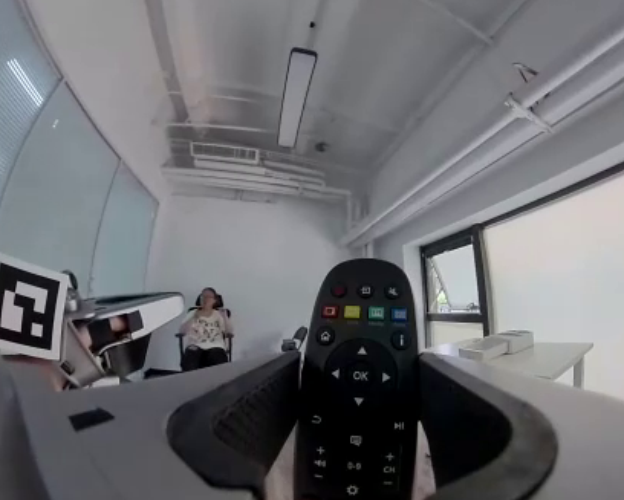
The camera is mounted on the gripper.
[request] If you measured from the camera, would the point at (158,129) or the point at (458,257) be closer?
[reply] the point at (458,257)
[request] Could you estimate how far the point at (295,123) is from the camera? No need to be exact.
[reply] 212 cm
[request] The point at (398,219) is how far from the camera? No need to be exact.
[reply] 229 cm
[request] Which sits in front relative to the camera, the point at (516,285) or the point at (377,120)?
[reply] the point at (516,285)
